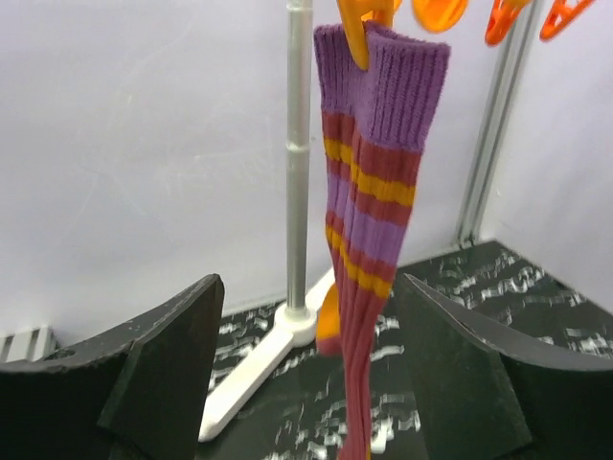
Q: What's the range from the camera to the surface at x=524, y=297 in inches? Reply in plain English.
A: 22.5 inches.
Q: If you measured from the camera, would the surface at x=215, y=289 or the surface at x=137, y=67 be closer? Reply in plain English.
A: It's the surface at x=215, y=289.
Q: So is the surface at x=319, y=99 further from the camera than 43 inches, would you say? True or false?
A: false
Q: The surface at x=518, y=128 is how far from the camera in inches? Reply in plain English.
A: Approximately 24.3 inches.
